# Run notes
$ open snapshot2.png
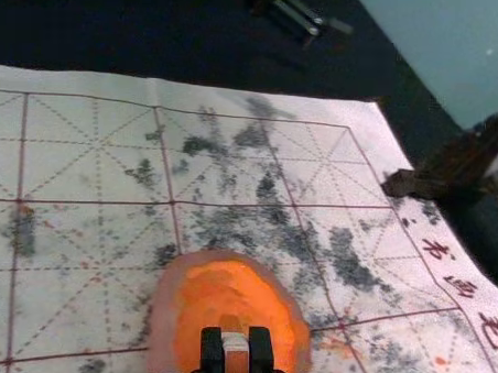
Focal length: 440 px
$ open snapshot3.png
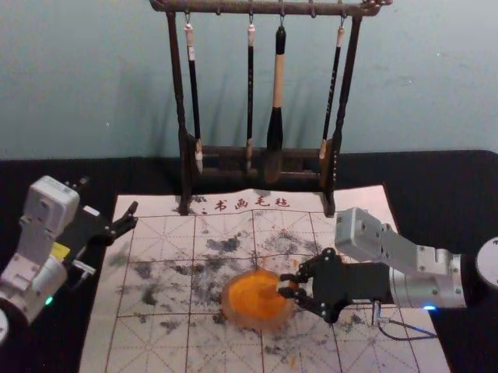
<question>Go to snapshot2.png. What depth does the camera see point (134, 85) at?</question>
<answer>36.7 cm</answer>
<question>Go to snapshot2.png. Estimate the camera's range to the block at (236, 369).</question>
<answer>14.4 cm</answer>
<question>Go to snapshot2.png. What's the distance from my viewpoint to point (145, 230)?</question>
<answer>27.8 cm</answer>
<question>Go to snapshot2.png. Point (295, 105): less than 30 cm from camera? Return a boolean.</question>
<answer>False</answer>
